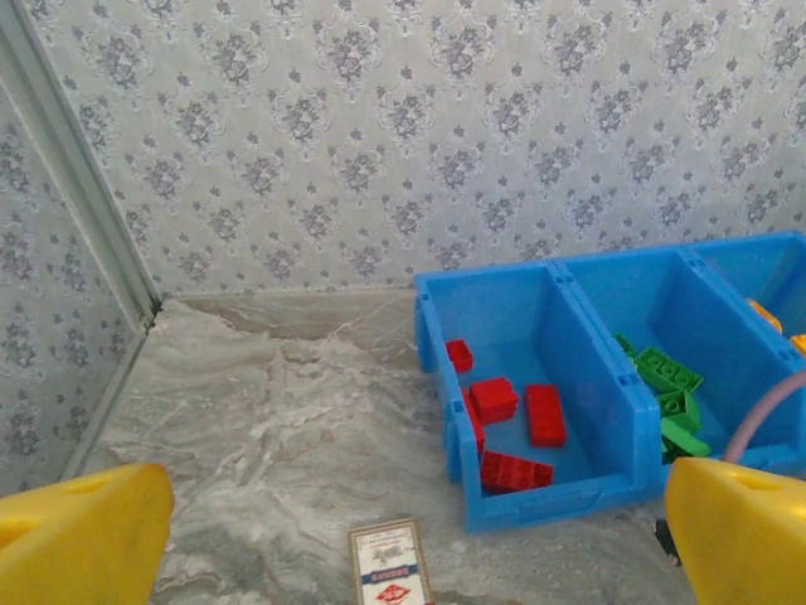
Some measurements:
(1) From the camera's view, to catch the red lego brick at 544,409 before it topples sideways into the small printed card at 391,576, put the support on its left or right side?
Solution: left
(2) The arm sets a ruler down so it separates the small printed card at 391,576 from the red lego brick at 544,409. Which side of the ruler is the small printed card at 391,576 on in the image, left or right?
Solution: left
